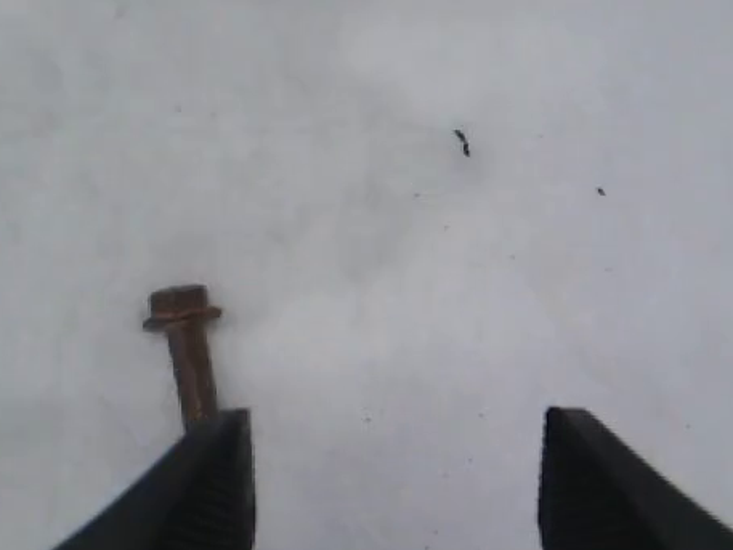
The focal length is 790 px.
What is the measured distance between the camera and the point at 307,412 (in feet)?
0.785

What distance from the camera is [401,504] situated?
0.249 metres

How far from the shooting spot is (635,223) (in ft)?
0.960

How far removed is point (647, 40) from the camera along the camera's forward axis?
0.988 ft

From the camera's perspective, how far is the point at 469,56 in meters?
0.271

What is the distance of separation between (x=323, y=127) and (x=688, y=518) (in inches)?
7.30

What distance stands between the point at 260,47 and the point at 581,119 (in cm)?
12.0

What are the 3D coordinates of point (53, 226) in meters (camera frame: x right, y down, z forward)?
(-0.084, -0.013, 0.216)

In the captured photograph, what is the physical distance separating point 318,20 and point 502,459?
0.510ft

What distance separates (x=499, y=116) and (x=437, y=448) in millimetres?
115

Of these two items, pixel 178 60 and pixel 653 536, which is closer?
pixel 653 536

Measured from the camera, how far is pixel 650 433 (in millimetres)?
289

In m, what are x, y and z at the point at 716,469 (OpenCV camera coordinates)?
(0.132, 0.073, 0.300)

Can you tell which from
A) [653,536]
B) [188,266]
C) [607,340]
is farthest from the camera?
[607,340]

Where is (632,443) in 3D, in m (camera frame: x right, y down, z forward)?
(0.096, 0.061, 0.286)

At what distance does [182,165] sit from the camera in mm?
230

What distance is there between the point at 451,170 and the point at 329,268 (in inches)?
2.18

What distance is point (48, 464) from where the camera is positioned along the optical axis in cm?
21.1

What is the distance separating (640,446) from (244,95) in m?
0.185

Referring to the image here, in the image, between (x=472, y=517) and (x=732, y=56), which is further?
(x=732, y=56)

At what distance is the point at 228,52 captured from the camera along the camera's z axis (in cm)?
23.9

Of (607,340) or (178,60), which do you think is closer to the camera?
(178,60)

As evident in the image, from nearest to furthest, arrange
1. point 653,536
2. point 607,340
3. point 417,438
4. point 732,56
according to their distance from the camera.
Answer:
1. point 653,536
2. point 417,438
3. point 607,340
4. point 732,56
